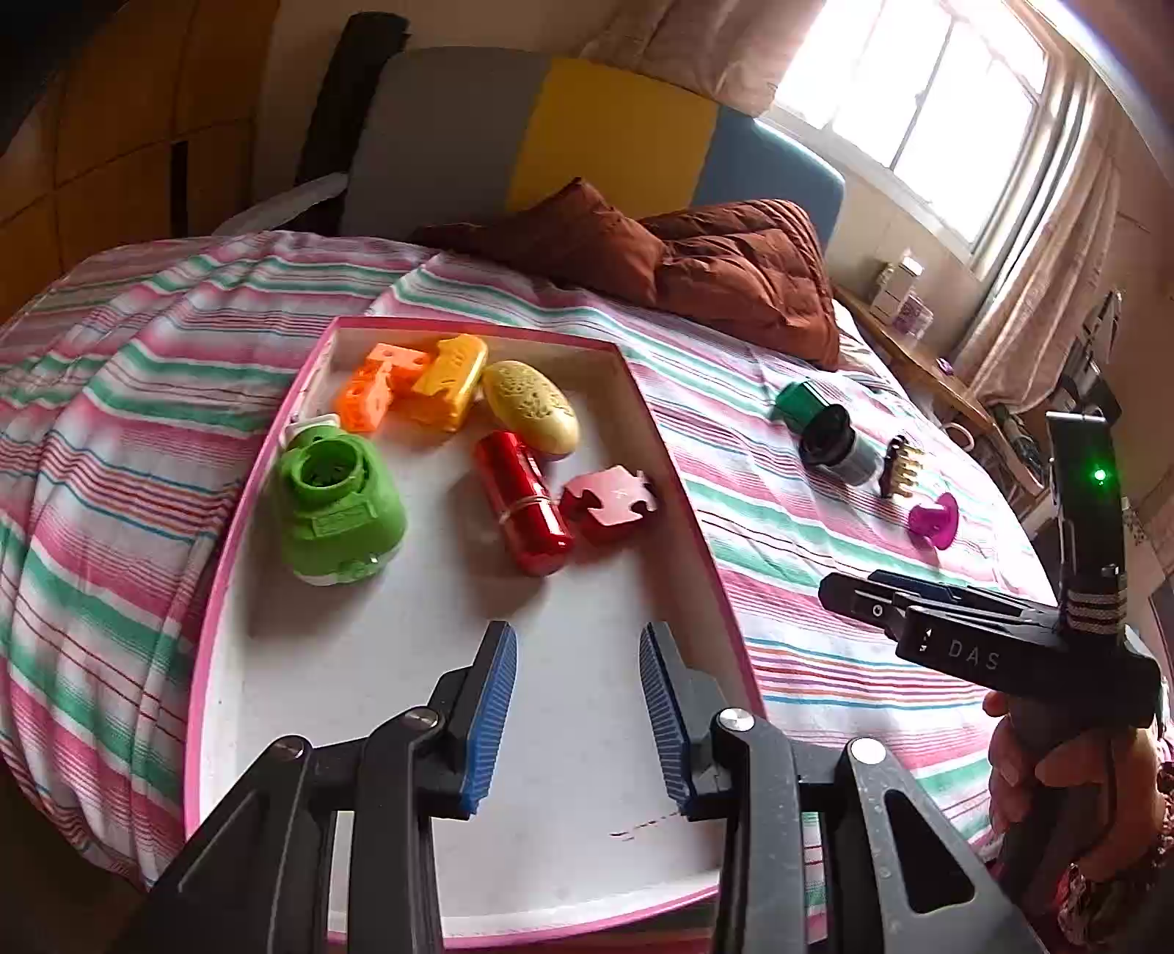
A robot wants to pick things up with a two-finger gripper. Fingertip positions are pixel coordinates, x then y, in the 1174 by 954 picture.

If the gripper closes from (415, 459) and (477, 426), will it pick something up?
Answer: No

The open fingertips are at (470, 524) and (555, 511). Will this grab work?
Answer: Yes

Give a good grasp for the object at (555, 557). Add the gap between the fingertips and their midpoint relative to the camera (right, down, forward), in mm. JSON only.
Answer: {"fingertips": [[470, 450], [571, 587]], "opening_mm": 88, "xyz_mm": [-28, 0, 202]}

